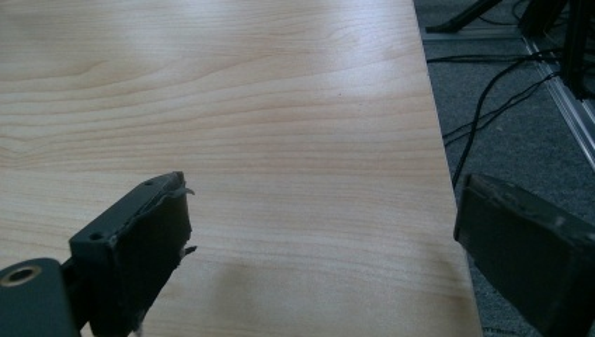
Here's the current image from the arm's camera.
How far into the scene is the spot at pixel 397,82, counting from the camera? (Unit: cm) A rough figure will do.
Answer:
16 cm.
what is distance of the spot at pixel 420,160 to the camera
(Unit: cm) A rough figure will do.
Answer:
13 cm.
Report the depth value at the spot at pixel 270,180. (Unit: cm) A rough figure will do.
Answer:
13 cm.
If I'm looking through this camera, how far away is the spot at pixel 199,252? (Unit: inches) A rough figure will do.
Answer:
5 in.
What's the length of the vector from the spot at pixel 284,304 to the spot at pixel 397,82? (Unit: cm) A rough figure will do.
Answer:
12 cm.
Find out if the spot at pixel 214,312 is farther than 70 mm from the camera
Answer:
Yep.
